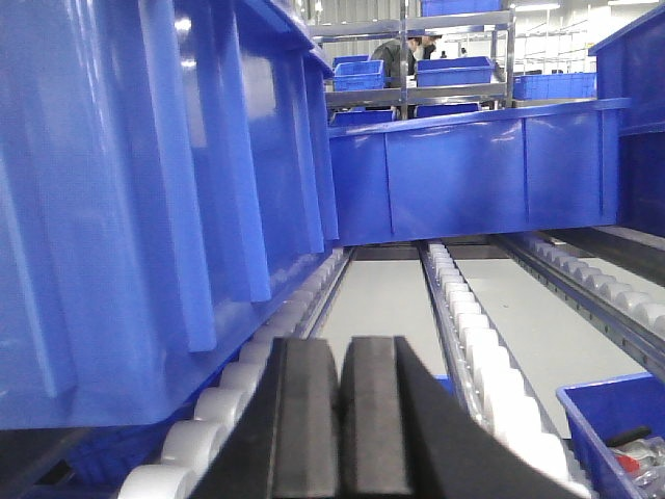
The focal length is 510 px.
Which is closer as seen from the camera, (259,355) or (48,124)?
(48,124)

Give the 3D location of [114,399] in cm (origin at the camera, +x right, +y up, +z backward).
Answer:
(-8.5, -6.5, -20.3)

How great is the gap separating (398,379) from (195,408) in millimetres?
233

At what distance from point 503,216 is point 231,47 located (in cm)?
54.5

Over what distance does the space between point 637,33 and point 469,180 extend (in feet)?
1.06

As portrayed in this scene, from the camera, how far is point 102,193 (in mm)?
186

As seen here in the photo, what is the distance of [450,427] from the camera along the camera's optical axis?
7.9 centimetres

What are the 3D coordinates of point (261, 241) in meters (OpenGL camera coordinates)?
(-0.039, -0.005, -0.283)

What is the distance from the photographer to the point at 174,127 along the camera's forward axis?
0.21 m

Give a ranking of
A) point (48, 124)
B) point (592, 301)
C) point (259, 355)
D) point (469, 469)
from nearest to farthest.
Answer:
point (469, 469)
point (48, 124)
point (259, 355)
point (592, 301)

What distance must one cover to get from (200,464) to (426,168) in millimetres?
554

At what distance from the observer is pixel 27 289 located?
0.619 ft

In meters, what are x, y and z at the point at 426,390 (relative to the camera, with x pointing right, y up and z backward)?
(0.016, -0.028, -0.090)

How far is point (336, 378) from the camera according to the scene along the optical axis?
0.320 feet

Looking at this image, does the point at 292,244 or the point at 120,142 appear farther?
the point at 292,244

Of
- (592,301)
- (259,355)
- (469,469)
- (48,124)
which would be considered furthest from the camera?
(592,301)

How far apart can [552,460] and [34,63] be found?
26.6 centimetres

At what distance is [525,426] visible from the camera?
0.26m

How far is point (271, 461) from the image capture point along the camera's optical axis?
0.07 metres

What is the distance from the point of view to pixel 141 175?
8.03 inches

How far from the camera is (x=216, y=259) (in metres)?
0.27

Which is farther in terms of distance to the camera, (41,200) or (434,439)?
(41,200)

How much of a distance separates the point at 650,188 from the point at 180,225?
0.68 meters
